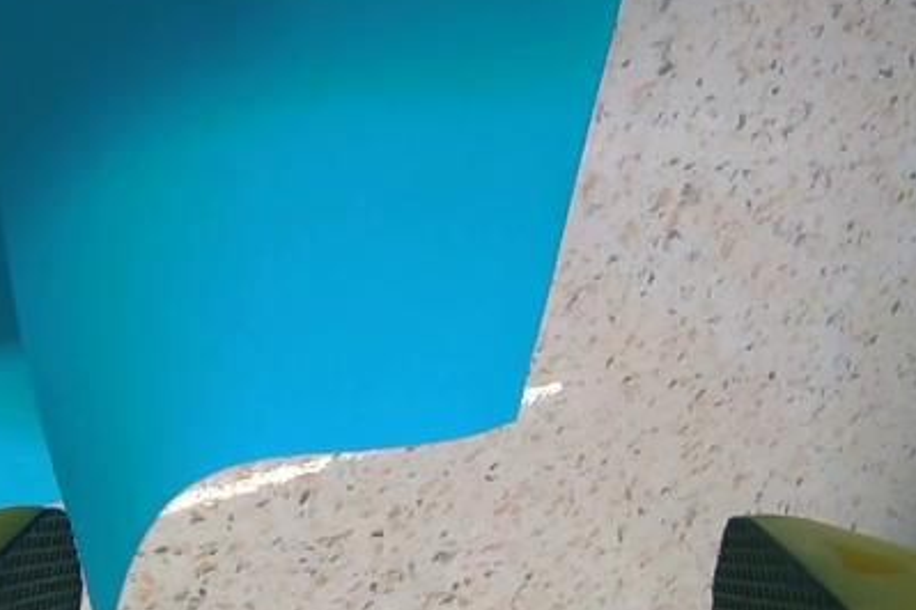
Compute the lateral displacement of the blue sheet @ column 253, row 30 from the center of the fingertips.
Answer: Should be 1.7 cm left.
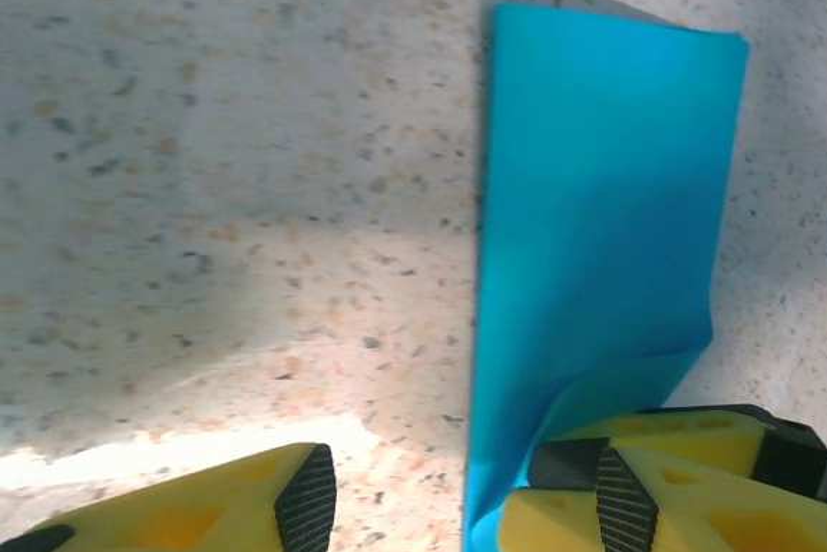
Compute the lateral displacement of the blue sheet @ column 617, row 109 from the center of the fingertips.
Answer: Should be 3.8 cm right.
